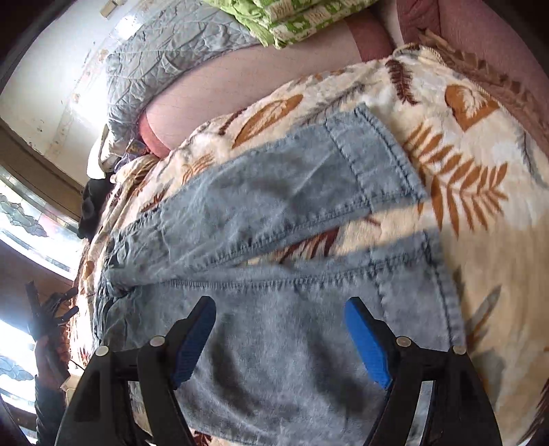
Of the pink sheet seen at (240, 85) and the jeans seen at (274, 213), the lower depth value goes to the jeans.
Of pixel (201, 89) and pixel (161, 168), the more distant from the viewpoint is pixel (161, 168).
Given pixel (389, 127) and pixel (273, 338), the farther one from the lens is pixel (389, 127).
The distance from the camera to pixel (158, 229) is 12.9 inches.
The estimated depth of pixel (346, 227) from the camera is 7.5 inches.
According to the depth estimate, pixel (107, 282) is 12.7 inches from the camera.
